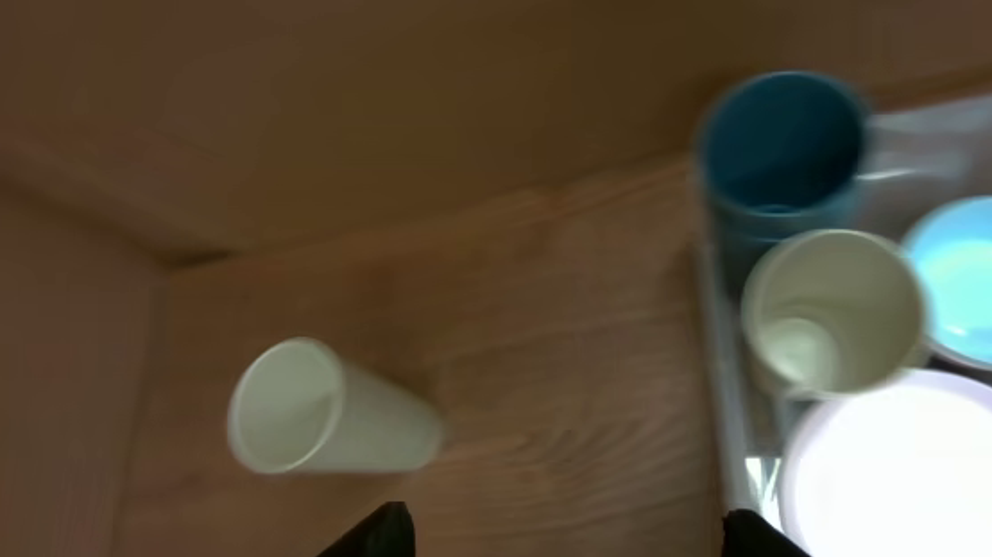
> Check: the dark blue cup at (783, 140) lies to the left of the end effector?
Nope
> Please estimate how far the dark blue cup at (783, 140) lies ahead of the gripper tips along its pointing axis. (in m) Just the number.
0.295
